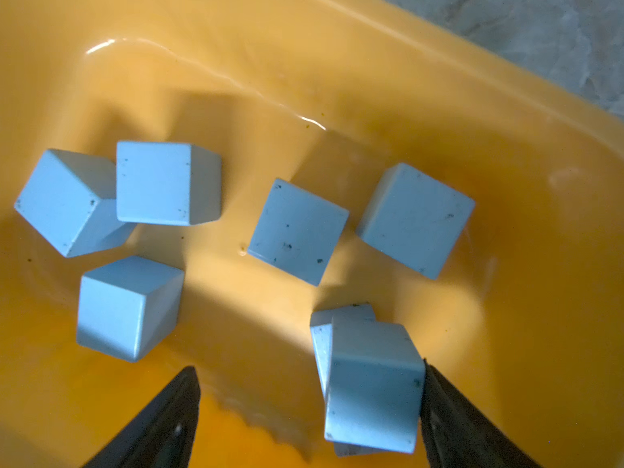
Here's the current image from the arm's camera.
For the fingertips, which is closer: the blue cube located at (372,386) or the yellow tub located at (536,113)?
=> Looks like the blue cube.
